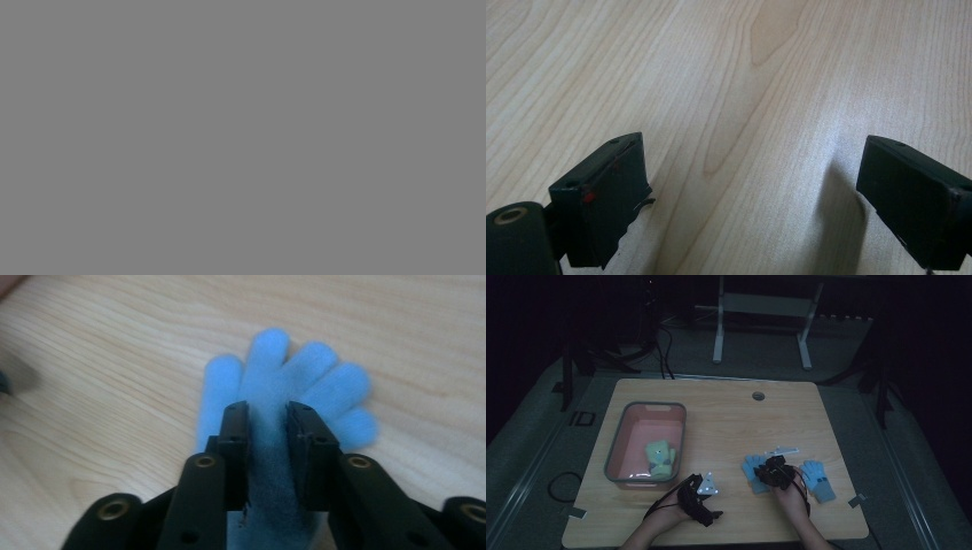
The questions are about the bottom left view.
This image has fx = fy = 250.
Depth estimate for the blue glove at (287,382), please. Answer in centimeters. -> 11.5 cm.
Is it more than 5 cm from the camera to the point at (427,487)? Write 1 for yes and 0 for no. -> 1
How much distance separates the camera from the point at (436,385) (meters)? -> 0.126 m.
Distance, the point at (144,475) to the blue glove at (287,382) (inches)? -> 3.4 in.
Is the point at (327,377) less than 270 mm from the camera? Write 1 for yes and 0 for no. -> 1
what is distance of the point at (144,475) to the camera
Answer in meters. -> 0.127 m.
